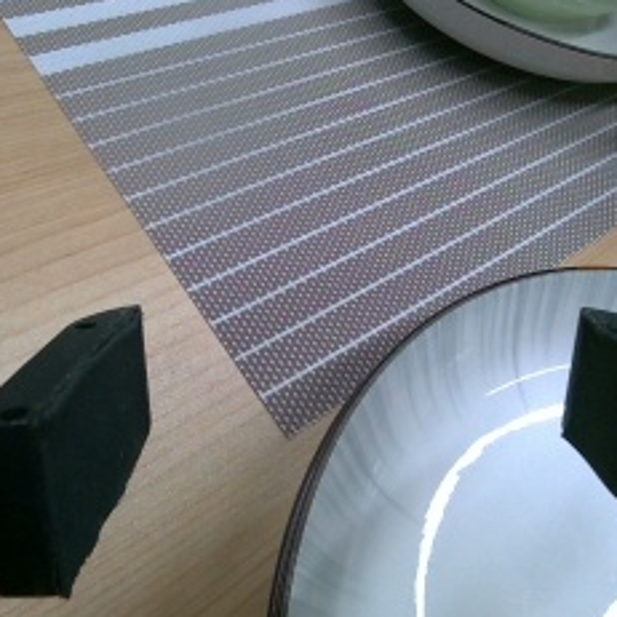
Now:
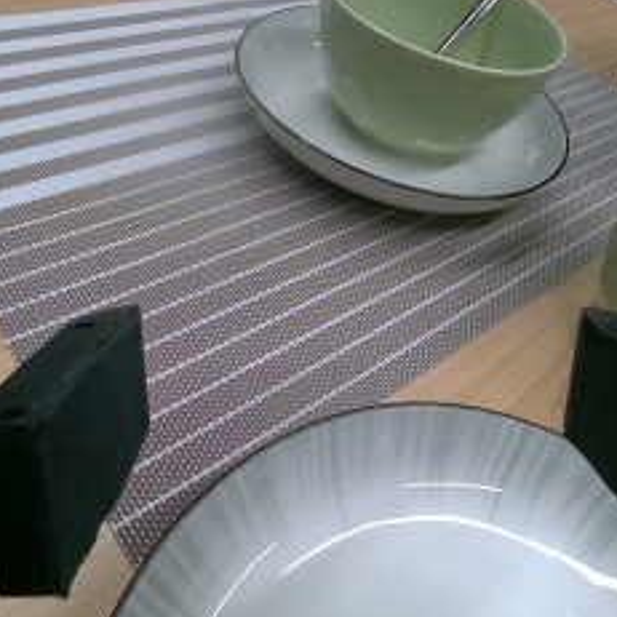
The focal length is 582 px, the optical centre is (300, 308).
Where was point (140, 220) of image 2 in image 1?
[253, 78]
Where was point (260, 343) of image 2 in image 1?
[395, 214]
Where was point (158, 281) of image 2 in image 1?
[280, 144]
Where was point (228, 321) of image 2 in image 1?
[358, 189]
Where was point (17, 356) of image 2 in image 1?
[142, 214]
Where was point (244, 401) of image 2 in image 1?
[384, 274]
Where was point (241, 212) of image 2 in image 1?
[361, 75]
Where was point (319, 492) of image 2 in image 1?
[493, 364]
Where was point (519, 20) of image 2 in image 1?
out of view
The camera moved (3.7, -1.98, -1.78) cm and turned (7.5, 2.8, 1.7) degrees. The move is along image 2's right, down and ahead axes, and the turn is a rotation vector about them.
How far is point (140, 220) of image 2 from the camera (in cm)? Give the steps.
Match in image 1: (253, 78)
Lens distortion: small
Corrected for the turn = (253, 78) rotated by (-7.5, -2.8, -1.7) degrees = (221, 163)
Disparity in x = 221 - 140 = 81 px
Pixels from centre = 221 - 300 = -79 px
Depth = (focal length * move right - pixels from centre * move ahead) / disparity = (582 * 3.7 - (-79) * (-1.78)) / 81 = (2153.4 - 140.62) / 81 = 2012.78 / 81 = 24.8 cm
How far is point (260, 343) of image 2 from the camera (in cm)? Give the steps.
Match in image 1: (395, 214)
Lens distortion: small
Corrected for the turn = (395, 214) rotated by (-7.5, -2.8, -1.7) degrees = (363, 289)
Disparity in x = 363 - 260 = 103 px
Pixels from centre = 363 - 300 = 63 px
Depth = (focal length * move right - pixels from centre * move ahead) / disparity = (582 * 3.7 - 63 * (-1.78)) / 103 = (2153.4 - (-112.14)) / 103 = 2265.54 / 103 = 22.0 cm
